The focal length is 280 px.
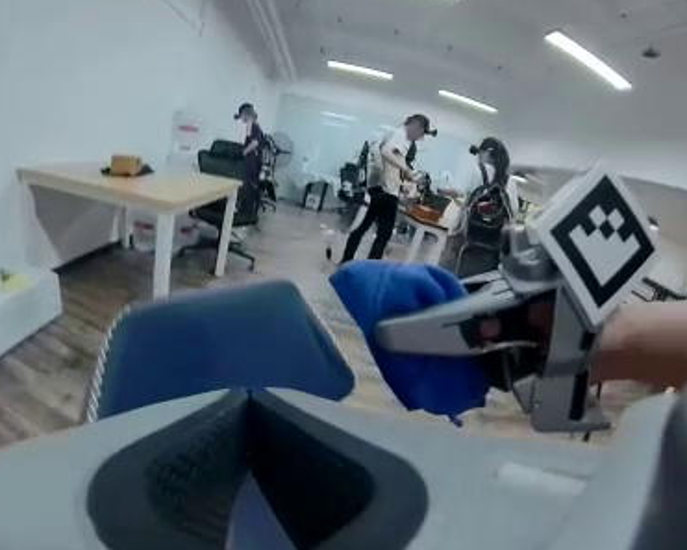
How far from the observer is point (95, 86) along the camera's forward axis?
1039mm

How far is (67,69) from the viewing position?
2.566 ft

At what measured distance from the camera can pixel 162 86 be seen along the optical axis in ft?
5.730

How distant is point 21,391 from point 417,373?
143.2 centimetres

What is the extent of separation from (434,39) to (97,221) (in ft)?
18.998

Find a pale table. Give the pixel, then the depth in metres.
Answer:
(124, 186), 0.905 metres

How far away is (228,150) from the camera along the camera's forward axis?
231.5cm

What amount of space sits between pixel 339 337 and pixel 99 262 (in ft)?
6.206

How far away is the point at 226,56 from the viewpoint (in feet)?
9.148

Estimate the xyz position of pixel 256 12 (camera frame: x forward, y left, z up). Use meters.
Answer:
(2.500, 0.799, 3.240)

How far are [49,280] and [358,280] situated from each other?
5.233 feet

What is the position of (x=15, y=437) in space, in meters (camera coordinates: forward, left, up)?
(0.470, 1.077, -0.650)

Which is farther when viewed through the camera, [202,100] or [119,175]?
[202,100]

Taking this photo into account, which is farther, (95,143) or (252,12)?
(252,12)

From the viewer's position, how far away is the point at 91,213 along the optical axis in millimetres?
1400

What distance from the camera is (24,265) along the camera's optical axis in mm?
856

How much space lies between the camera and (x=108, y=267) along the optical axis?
61.60 inches

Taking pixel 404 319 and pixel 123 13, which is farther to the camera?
pixel 123 13
